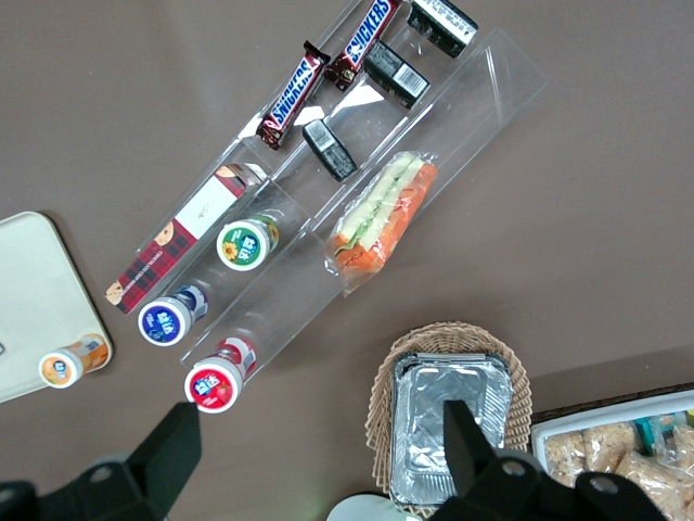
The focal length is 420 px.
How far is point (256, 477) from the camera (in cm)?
69.8
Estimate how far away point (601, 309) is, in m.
0.619
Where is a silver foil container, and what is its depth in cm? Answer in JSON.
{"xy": [422, 421], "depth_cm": 60.7}
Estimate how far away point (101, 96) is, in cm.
59.4
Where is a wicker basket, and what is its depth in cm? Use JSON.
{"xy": [434, 342], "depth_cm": 60.8}
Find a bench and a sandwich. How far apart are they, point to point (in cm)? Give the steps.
Bench: at (130, 121), depth ~ 59.9 cm
Sandwich: at (383, 224), depth ~ 38.3 cm
Gap in the image plane ~ 38.7 cm
Depth gap = 59.9 - 38.3 = 21.6 cm
Total distance = sqrt(gap in the image plane**2 + depth gap**2) = sqrt(38.7**2 + 21.6**2) = 44.3 cm
